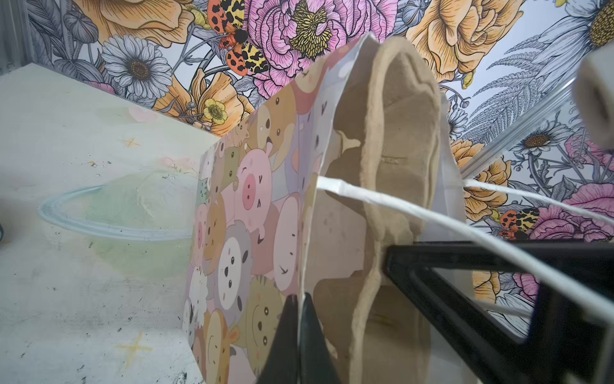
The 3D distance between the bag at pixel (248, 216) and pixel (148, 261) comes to two hundred eighteen millimetres.
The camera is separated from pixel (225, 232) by one hundred eighty-two millimetres.
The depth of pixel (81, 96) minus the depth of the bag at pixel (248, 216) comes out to two hundred fifty-one millimetres.
